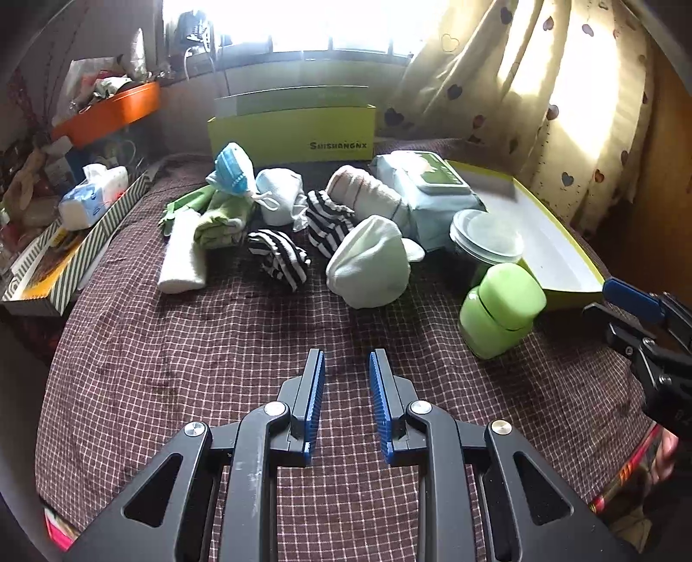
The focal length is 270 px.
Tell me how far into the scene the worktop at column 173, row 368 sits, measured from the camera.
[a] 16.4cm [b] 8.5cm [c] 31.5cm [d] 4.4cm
[a]

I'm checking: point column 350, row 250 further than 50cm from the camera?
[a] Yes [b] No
[b]

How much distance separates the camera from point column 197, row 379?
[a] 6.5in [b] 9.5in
[a]

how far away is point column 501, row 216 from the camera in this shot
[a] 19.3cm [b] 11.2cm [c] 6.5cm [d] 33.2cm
[d]

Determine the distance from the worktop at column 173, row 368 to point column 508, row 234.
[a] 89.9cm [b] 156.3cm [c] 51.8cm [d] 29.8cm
[d]

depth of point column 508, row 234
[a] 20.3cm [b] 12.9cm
[a]

